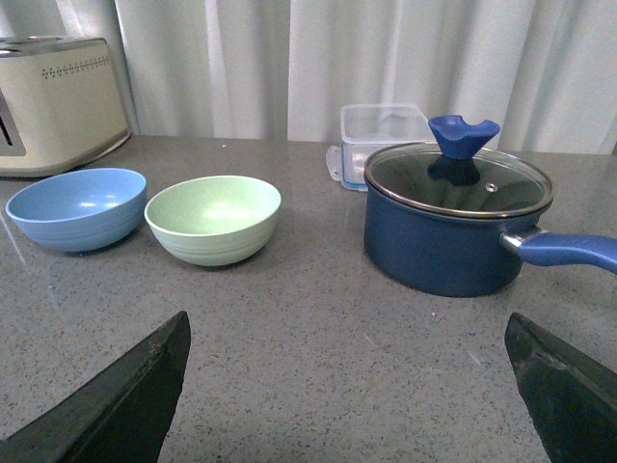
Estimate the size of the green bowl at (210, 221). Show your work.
Physical size ≈ 12.2 cm
Edges: (147, 220), (276, 220)
Apparent size = 276 - 147 = 129 px
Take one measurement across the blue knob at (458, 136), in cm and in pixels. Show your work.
Physical size ≈ 4.7 cm
Edges: (435, 136), (492, 136)
Apparent size = 492 - 435 = 57 px
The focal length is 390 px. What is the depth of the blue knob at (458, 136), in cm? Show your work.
Distance from the camera = focal length × physical size / apparent size = 390 × 4.7 / 57 = 32.2 cm
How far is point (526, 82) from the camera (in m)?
0.665
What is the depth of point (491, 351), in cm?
29.2
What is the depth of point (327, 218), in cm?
47.5
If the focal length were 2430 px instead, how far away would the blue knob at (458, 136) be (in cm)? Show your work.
Distance from the camera = focal length × physical size / apparent size = 2430 × 4.7 / 57 = 200.4 cm
